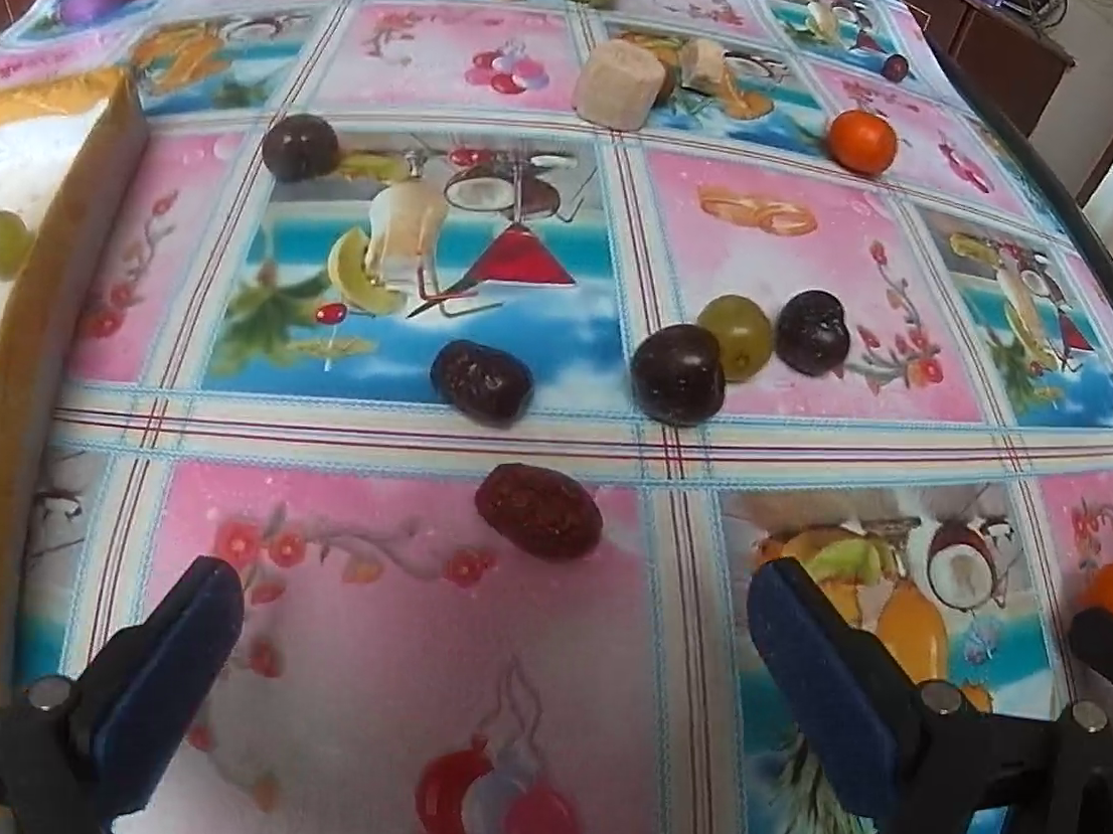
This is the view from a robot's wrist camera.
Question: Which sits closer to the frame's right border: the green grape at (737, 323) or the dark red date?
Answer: The green grape.

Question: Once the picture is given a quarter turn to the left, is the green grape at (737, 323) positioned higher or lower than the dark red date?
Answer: Higher.

